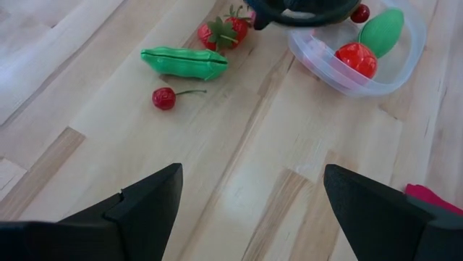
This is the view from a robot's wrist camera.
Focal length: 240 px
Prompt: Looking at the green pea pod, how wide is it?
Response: 2.9 centimeters

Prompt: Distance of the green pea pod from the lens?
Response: 25.3 centimeters

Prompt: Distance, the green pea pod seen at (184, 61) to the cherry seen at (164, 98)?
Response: 4.5 centimeters

